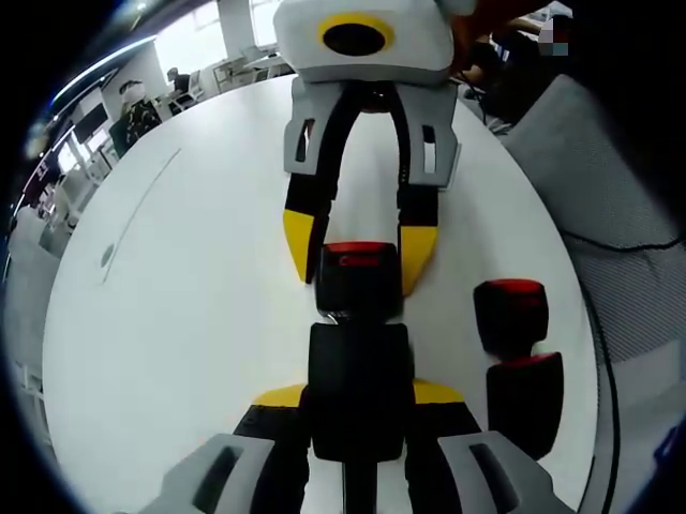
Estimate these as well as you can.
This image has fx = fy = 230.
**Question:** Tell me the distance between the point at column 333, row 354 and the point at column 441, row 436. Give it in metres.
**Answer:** Approximately 0.058 m

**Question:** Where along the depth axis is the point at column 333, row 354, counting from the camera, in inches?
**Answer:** Approximately 3.8 in

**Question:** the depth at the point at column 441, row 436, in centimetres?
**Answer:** Approximately 5.8 cm

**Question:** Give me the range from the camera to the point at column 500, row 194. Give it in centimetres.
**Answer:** Approximately 19.6 cm

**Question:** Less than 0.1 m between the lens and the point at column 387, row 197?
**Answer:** No

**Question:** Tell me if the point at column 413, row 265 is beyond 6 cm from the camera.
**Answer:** Yes

